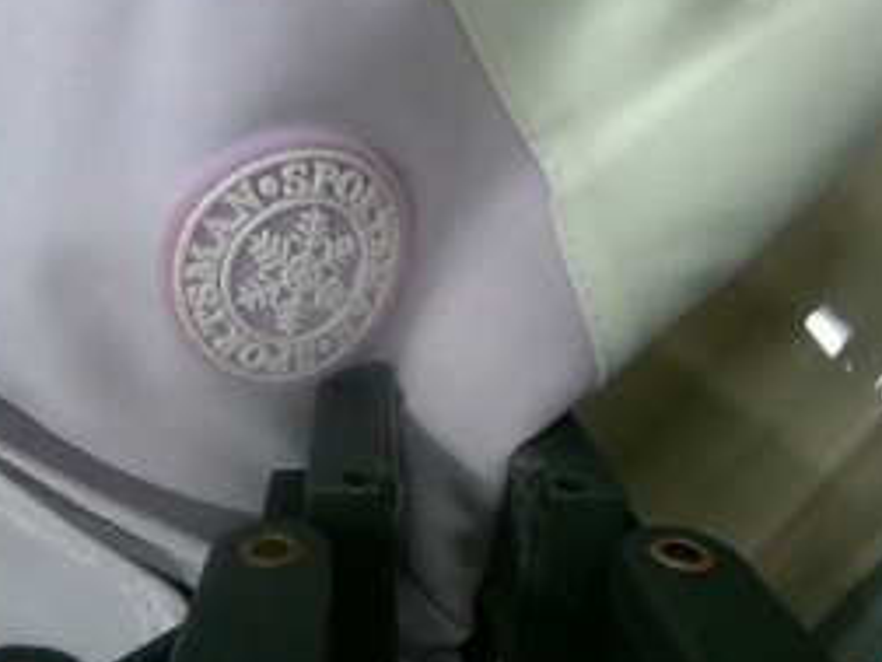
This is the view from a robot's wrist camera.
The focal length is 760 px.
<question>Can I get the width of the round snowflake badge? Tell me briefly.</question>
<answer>Roughly 2.5 centimetres.</answer>
